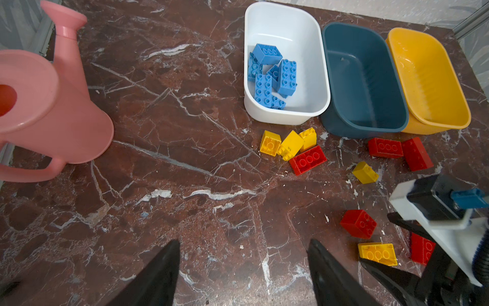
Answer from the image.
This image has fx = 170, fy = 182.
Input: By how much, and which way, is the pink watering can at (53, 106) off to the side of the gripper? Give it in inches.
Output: Left by 8.1 in
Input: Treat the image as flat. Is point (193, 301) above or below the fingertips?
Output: Below
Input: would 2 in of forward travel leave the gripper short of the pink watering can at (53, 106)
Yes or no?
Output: Yes
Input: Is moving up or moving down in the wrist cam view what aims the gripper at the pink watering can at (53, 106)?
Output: Up
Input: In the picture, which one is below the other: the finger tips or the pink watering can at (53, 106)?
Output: The finger tips
